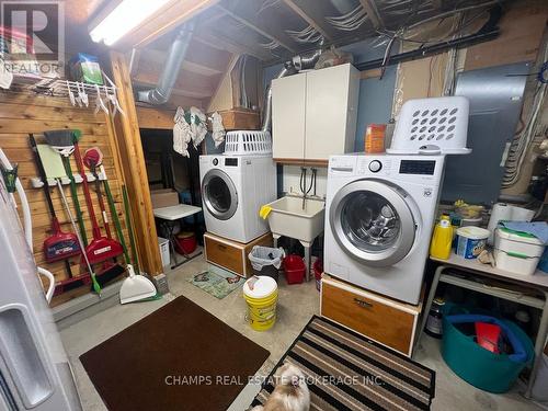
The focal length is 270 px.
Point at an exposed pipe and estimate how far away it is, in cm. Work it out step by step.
Position in the image: (431, 49)
Edge pixels: (357, 68), (499, 32)
Size in pixels = √((499 - 357)² + (68 - 32)²) = 146 px
Actual size ≈ 105.2 cm
Distance from the camera = focal length × actual size / size in pixels = 270 × 105.2 / 146 = 194.5 cm
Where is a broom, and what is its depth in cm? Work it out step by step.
Position in the image: (98, 241)
Edge pixels: (63, 129), (109, 281)
Size in pixels = √((109 - 63)² + (281 - 129)²) = 159 px
Actual size ≈ 124.0 cm
Distance from the camera = focal length × actual size / size in pixels = 270 × 124.0 / 159 = 210.6 cm
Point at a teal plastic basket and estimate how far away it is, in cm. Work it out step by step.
Position in the image: (482, 358)
Edge pixels: (442, 343), (521, 370)
Size in pixels = √((521 - 442)² + (370 - 343)²) = 83 px
Actual size ≈ 48.1 cm
Distance from the camera = focal length × actual size / size in pixels = 270 × 48.1 / 83 = 156.5 cm
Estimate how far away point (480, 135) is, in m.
1.905
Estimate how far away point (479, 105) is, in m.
1.875
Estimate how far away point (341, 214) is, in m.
1.847
